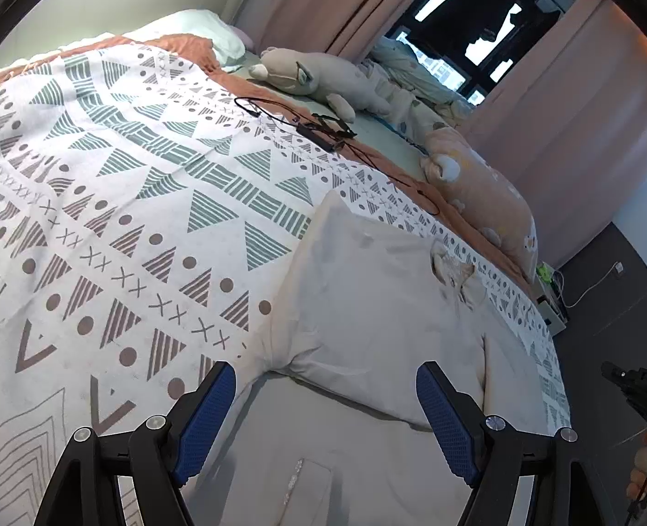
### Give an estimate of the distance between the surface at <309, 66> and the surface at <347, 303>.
Roughly 857 mm

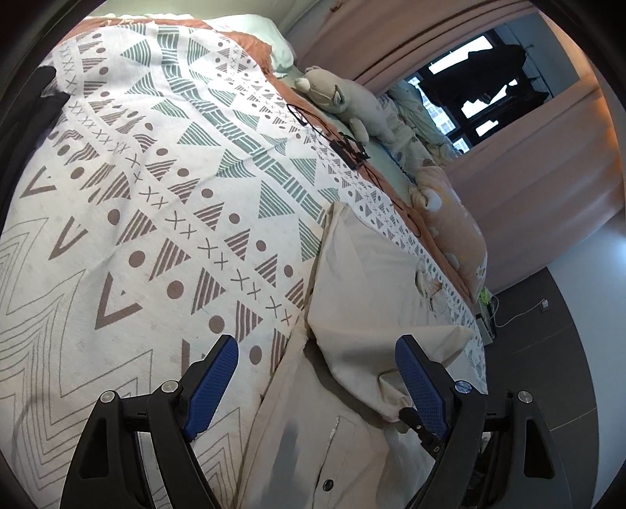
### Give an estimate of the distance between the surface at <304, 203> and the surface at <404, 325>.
Roughly 280 mm

